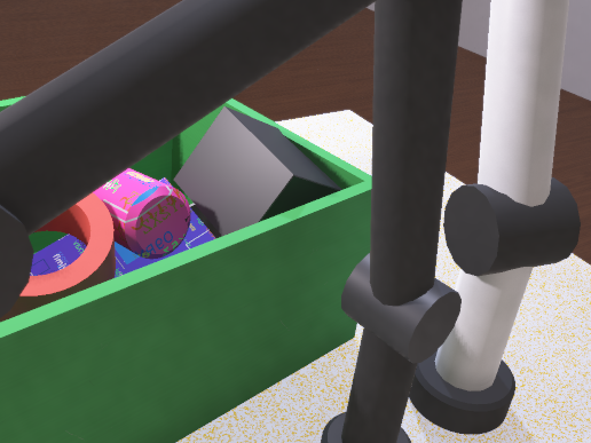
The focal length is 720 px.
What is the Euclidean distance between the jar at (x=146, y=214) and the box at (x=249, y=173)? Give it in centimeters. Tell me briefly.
About 9 centimeters.
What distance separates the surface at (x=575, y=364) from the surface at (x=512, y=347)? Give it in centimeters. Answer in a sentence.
My estimate is 6 centimeters.
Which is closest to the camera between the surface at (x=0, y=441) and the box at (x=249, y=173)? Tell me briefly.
Looks like the surface at (x=0, y=441).
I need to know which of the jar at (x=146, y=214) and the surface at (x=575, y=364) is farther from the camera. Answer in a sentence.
It's the surface at (x=575, y=364).
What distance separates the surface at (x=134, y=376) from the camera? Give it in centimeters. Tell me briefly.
Around 49 centimeters.
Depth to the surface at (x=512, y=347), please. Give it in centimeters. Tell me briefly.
70 centimeters.
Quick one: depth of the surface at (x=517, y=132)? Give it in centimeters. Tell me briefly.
Roughly 50 centimeters.
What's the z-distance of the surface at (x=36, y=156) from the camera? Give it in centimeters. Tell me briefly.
Estimated at 24 centimeters.
